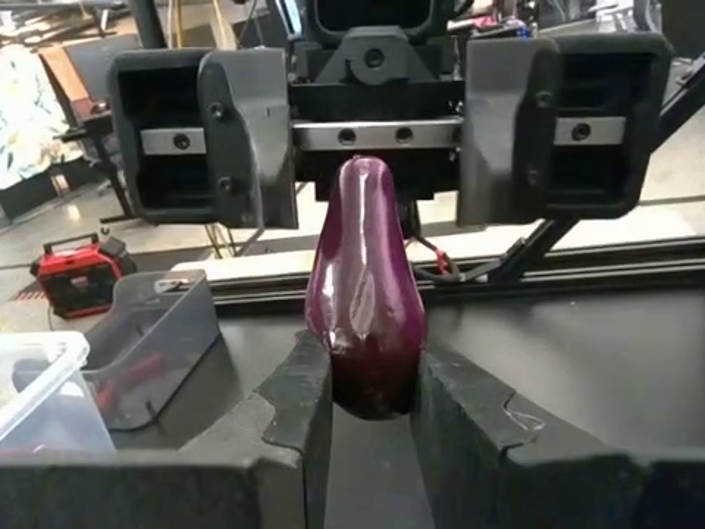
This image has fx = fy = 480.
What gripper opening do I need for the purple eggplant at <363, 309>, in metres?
about 0.024 metres
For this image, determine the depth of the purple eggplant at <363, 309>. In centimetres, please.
about 9.3 centimetres
